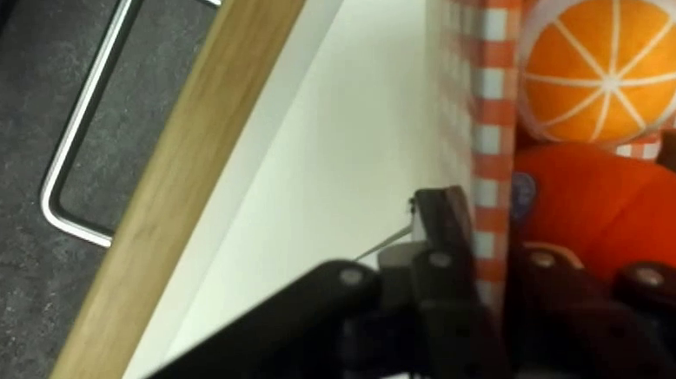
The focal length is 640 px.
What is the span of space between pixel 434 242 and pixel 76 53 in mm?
922

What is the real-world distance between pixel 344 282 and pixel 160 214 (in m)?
0.066

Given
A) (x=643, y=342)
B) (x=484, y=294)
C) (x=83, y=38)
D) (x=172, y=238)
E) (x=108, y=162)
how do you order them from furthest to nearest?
(x=108, y=162) → (x=83, y=38) → (x=172, y=238) → (x=484, y=294) → (x=643, y=342)

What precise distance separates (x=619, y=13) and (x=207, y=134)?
0.369 ft

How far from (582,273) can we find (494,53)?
0.048 meters

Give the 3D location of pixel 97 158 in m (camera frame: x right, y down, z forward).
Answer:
(-0.378, -0.050, 0.999)

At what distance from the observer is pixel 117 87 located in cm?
96.4

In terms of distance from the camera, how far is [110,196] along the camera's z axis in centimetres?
102.5

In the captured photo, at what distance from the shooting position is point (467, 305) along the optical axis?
0.349 ft

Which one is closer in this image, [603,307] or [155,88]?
[603,307]

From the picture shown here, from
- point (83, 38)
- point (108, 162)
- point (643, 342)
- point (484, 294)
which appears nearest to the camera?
point (643, 342)

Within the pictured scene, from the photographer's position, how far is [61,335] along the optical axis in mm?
1102

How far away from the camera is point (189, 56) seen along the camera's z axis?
0.963 metres

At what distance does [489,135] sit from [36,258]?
107.4 centimetres

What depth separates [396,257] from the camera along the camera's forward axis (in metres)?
0.141

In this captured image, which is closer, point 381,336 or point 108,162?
point 381,336

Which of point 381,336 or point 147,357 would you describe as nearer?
point 381,336

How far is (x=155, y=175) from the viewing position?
0.160 meters

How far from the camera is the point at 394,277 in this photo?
131 mm

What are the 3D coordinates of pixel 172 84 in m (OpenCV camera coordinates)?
(-0.256, -0.163, 0.974)

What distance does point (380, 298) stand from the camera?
0.123 metres

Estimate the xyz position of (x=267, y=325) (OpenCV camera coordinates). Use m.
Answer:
(-0.012, 0.023, 0.107)

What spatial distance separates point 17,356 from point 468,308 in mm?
1179
